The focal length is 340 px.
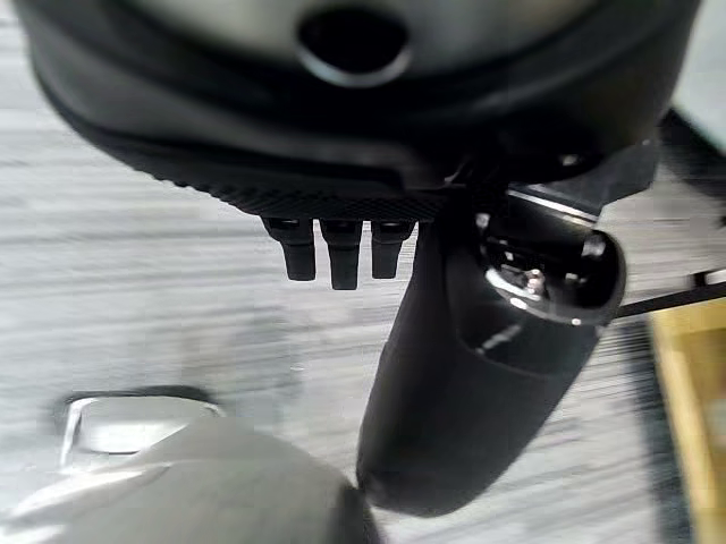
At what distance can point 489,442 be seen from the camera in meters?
0.07

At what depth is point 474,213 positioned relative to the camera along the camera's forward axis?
0.200 feet

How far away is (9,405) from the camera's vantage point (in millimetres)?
465

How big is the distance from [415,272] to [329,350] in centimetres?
52.3

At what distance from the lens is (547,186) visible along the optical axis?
0.197ft

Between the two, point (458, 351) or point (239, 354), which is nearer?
point (458, 351)

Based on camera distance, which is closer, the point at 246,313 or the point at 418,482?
the point at 418,482

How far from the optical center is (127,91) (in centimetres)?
4.6

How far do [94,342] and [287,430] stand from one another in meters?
0.31

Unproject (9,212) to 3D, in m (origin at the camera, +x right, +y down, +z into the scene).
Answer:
(-0.554, -0.109, 0.505)

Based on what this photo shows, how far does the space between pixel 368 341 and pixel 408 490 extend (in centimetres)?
50.9

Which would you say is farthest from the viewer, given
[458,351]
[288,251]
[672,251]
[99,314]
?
[672,251]

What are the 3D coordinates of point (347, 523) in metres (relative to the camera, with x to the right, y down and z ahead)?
(-0.008, 0.062, 0.090)

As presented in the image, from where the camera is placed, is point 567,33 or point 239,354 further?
point 239,354

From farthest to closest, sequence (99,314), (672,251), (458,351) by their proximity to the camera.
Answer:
(672,251) → (99,314) → (458,351)

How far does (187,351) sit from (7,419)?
24.5 cm

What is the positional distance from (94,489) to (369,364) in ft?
1.46

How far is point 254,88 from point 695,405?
0.85 metres

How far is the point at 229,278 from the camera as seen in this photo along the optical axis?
55.4 centimetres

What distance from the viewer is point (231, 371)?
53.4 cm

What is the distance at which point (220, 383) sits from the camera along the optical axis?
527mm

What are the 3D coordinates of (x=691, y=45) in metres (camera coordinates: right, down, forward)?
(0.614, -0.471, 0.657)

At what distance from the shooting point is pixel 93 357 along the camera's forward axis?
0.50m
